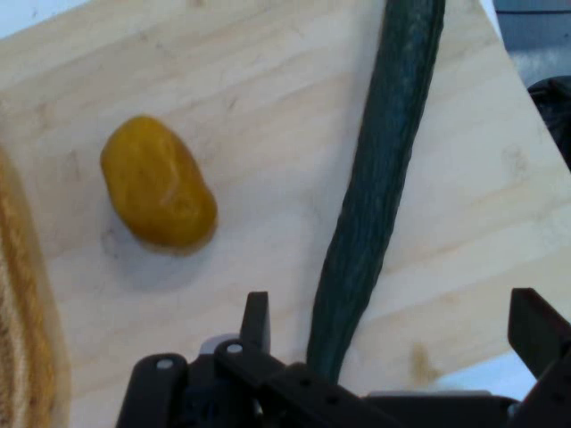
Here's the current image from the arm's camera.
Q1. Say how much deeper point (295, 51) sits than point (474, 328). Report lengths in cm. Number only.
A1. 6.0

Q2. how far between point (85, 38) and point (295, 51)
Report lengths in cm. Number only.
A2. 16.9

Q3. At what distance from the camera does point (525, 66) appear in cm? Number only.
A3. 101.7

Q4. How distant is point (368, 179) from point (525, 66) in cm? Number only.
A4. 82.4

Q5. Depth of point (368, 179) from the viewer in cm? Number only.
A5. 34.1

